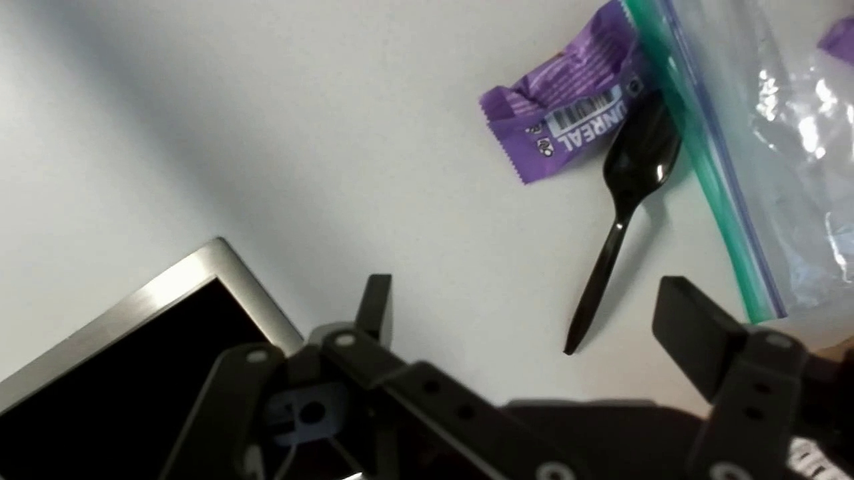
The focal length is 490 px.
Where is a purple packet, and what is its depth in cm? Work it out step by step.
Position in the image: (564, 105)
Endpoints: (548, 60), (604, 135)
Span in the image = √((604 - 548)² + (135 - 60)²) = 94 px
Physical span ≈ 4.0 cm
Distance = focal length × physical span / span in the image = 490 × 4.0 / 94 = 20.9 cm
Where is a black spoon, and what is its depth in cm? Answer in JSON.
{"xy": [644, 149], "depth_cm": 21.1}
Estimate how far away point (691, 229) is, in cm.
23.6
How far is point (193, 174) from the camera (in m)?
0.25
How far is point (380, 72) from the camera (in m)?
0.22
